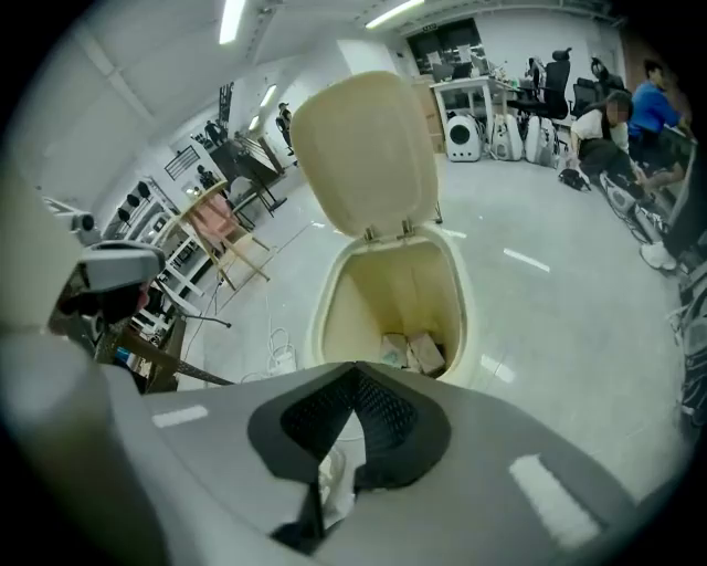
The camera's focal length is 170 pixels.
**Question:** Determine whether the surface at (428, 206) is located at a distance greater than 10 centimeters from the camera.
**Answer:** yes

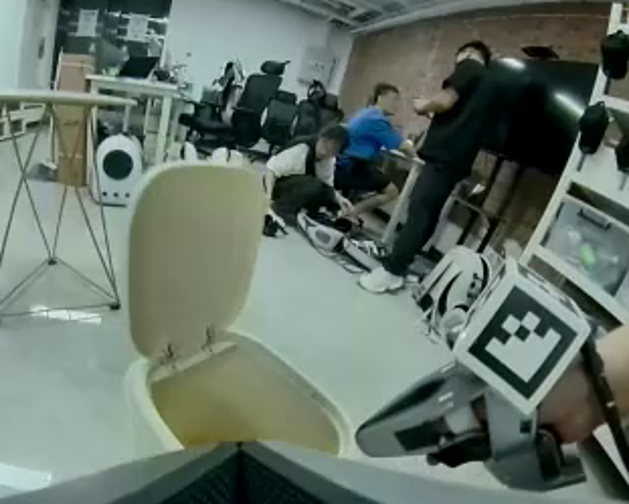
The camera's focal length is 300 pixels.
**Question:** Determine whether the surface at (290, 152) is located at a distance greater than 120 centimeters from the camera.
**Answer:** yes

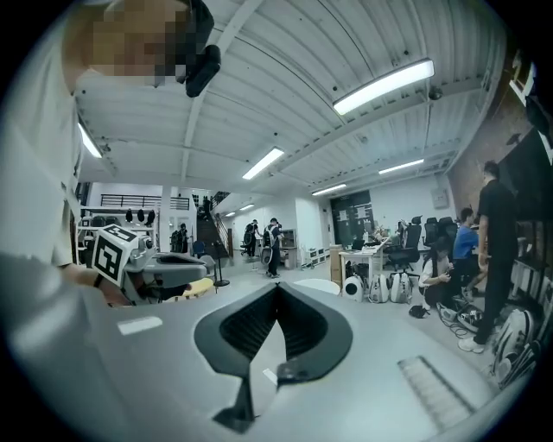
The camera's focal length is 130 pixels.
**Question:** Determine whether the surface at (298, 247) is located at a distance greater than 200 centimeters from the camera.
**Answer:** yes

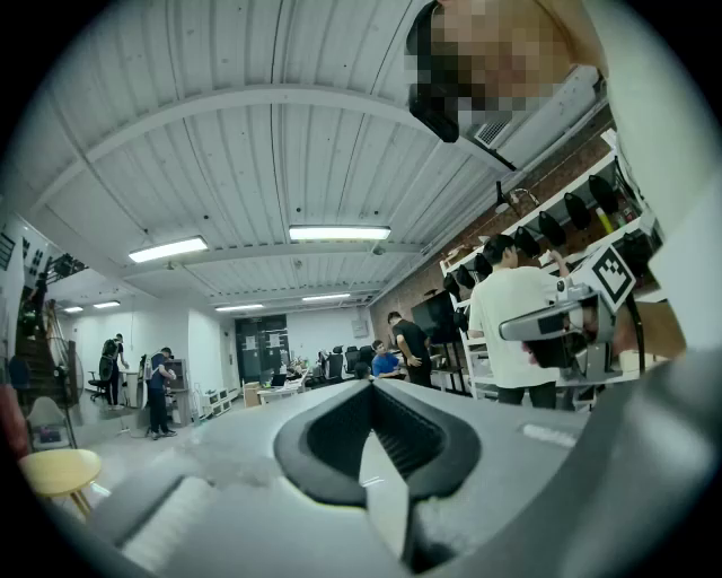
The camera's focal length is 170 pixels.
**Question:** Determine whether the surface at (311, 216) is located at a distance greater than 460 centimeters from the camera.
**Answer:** no

